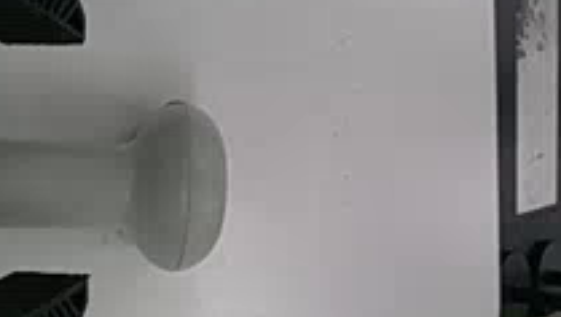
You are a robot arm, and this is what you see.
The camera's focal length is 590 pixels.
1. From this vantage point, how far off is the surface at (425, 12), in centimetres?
The surface at (425, 12) sits about 44.1 centimetres away.
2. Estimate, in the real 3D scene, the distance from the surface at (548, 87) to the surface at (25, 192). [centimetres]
About 260.3 centimetres, straight-line.
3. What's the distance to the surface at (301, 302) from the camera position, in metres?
The surface at (301, 302) sits about 0.356 metres away.
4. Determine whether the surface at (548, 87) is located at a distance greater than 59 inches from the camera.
Yes.
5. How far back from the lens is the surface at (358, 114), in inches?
Depth: 15.3 inches.
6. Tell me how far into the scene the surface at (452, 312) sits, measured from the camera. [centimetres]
The depth is 48.3 centimetres.
